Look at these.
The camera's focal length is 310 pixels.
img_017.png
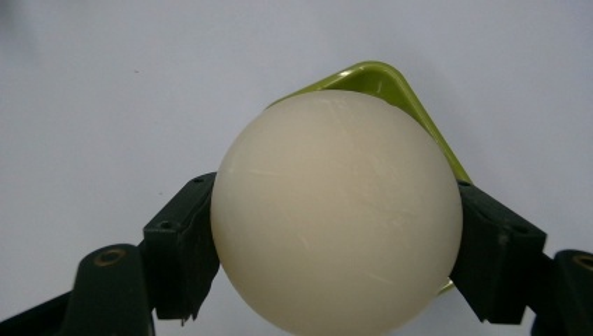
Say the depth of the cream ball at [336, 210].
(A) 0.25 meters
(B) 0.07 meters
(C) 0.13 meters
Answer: B
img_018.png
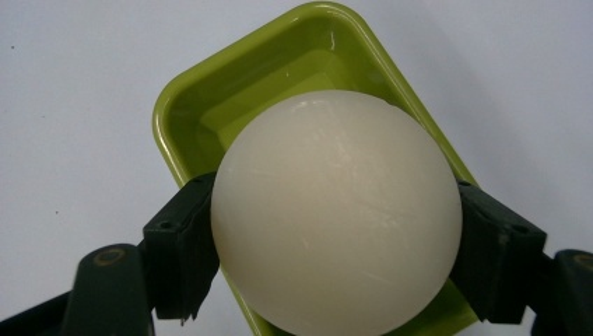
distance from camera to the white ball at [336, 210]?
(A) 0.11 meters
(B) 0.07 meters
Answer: B
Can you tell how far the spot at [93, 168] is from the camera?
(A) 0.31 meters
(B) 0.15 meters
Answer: B
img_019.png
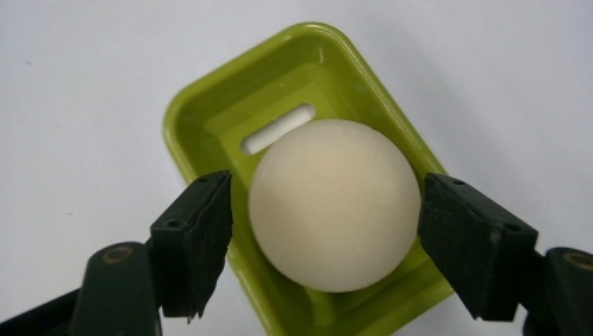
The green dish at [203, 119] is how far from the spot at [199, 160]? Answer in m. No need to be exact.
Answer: 0.02 meters
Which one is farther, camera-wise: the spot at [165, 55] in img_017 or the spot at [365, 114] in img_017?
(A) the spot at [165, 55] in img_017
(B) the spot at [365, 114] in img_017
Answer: A
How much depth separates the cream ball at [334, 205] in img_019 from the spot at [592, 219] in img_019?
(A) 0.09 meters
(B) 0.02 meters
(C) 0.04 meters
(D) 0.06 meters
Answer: C
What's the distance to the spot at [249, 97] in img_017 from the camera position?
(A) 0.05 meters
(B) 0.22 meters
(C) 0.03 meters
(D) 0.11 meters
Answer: B
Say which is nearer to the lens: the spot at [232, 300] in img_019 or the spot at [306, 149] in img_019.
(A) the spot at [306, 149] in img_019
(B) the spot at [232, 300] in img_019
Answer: A
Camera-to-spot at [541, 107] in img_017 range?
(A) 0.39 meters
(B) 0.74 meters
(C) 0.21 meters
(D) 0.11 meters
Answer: C
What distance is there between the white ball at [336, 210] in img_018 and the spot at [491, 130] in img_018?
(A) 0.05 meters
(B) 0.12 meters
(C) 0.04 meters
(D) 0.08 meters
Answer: B
